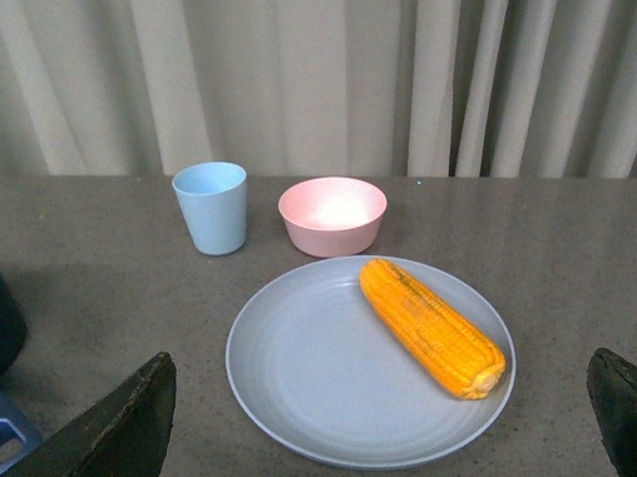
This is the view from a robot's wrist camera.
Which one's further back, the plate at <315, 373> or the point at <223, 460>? That would be the plate at <315, 373>.
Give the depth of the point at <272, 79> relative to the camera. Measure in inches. Roughly 26.2 in from the viewpoint.
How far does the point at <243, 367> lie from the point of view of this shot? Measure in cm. Estimated at 38.8 cm.
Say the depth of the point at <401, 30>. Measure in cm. 63.0 cm from the camera.
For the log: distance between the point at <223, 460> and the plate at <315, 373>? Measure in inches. approx 3.8 in
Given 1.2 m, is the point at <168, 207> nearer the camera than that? Yes
